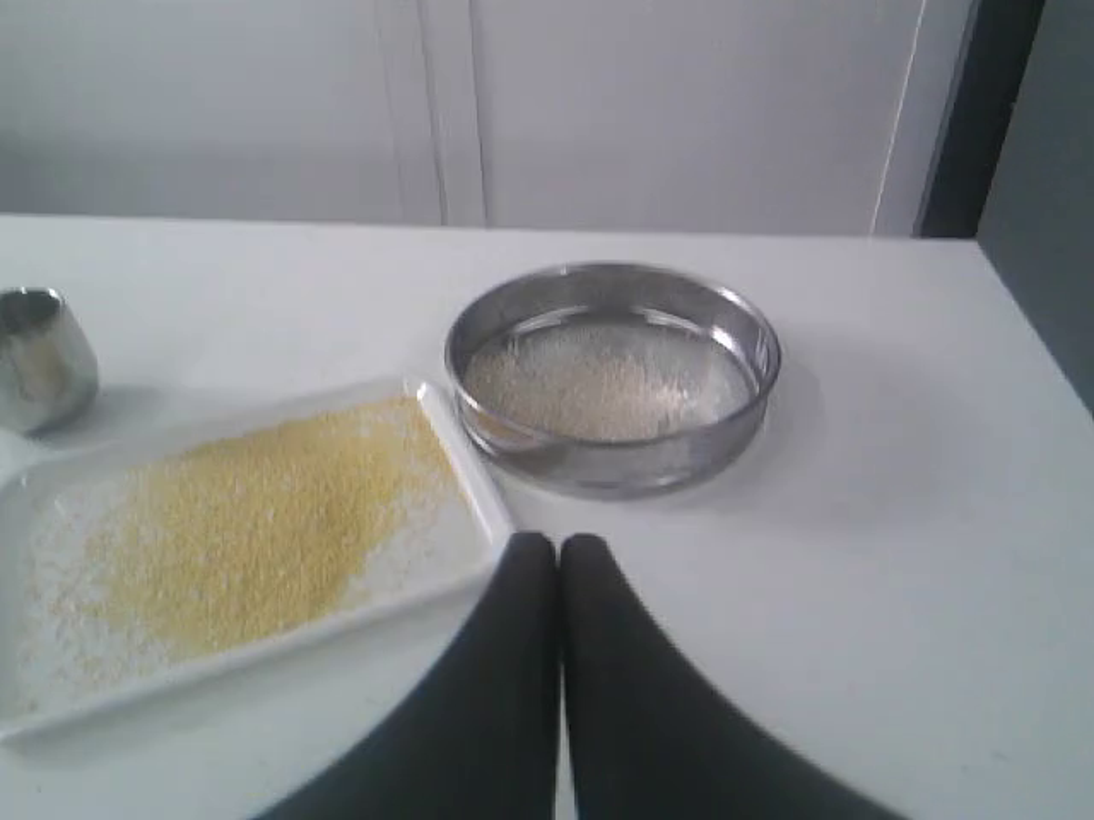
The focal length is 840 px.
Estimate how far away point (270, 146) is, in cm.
116.2
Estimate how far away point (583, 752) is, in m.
0.081
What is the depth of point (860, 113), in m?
1.048
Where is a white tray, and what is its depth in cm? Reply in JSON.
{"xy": [47, 513], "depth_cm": 48.0}
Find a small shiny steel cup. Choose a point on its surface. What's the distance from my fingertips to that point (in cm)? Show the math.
Where the fingertips would meet: pixel (555, 609), depth ≈ 12.0 cm
Small shiny steel cup: pixel (47, 359), depth ≈ 52.3 cm
Ahead = object depth - fingertip depth = 52.3 - 12.0 = 40.3 cm
Right of the fingertips ≈ -30.7 cm
Down from the fingertips ≈ -4.2 cm
Total distance = sqrt(ahead^2 + right^2 + down^2) = sqrt(40.3^2 + (-30.7)^2 + (-4.2)^2) = 50.8 cm
